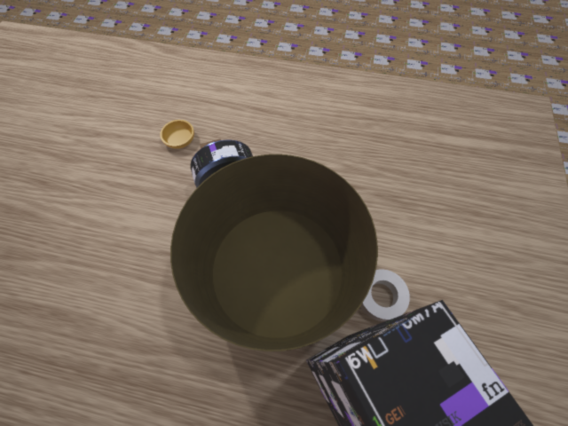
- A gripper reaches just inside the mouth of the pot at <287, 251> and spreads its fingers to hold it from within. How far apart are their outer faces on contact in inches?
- 8 inches
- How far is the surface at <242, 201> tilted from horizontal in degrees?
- 78°
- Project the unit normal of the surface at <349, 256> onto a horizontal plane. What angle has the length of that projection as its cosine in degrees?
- 14°
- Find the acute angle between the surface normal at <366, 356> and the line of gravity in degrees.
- 0°
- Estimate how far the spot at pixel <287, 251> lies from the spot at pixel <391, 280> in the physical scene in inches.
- 5 inches
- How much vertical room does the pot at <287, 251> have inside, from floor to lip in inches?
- 4 inches
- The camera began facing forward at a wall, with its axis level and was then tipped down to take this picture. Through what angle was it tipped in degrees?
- 65°
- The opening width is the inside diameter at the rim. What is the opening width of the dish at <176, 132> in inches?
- 2 inches
